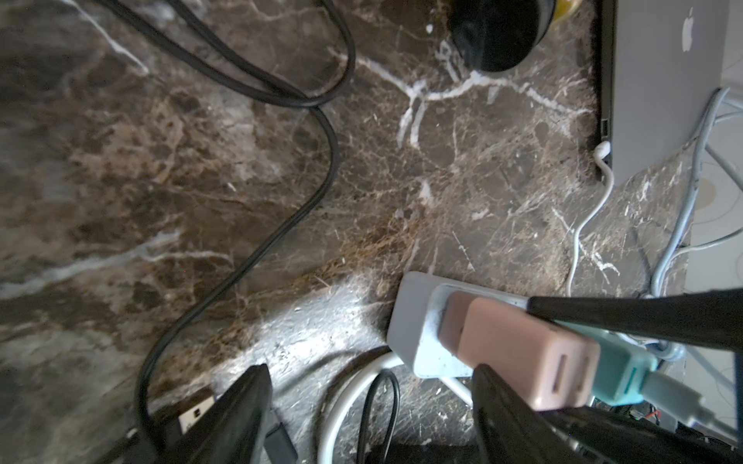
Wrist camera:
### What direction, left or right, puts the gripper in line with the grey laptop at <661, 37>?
That's right.

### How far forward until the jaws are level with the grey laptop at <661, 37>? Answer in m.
Around 0.221 metres to go.

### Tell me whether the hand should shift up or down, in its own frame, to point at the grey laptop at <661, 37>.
Move the gripper up.

